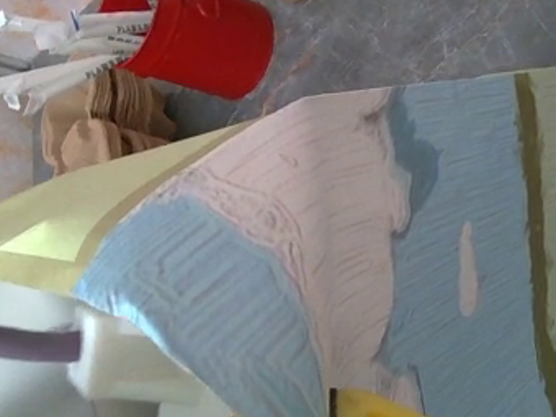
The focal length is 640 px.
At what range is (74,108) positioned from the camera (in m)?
0.641

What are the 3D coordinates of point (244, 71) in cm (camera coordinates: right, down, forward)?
(-2.8, -11.6, 54.1)

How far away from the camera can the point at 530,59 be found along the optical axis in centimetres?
37.0

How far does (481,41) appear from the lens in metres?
0.396

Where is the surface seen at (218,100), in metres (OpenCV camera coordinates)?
(-0.054, -0.100, 0.594)

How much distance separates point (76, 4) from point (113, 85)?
34.9 centimetres

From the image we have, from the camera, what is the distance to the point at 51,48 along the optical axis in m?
0.396

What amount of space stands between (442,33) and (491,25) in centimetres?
3.7

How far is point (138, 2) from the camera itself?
54.4 cm

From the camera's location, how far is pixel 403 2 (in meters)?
0.446

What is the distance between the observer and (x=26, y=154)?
97.4cm

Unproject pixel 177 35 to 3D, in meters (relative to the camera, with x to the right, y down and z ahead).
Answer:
(-0.075, -0.131, 0.484)

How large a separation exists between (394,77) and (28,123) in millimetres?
711

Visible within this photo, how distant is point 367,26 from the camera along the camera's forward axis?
46.9cm

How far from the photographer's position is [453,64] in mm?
410
